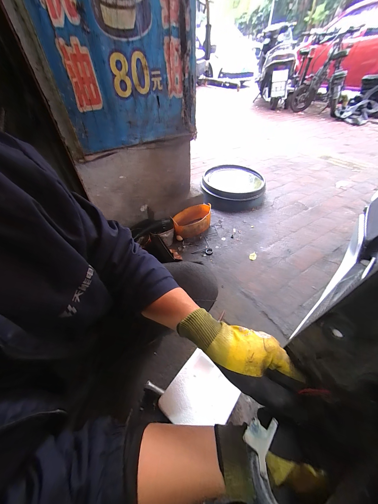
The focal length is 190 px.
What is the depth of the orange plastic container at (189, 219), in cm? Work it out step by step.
Edge pixels: (172, 219), (210, 219)
Actual span ≈ 21.2 cm
Span in pixels = 210 - 172 = 38 px
Depth = focal length * actual span / span in pixels = 190 * 21.2 / 38 = 106.0 cm
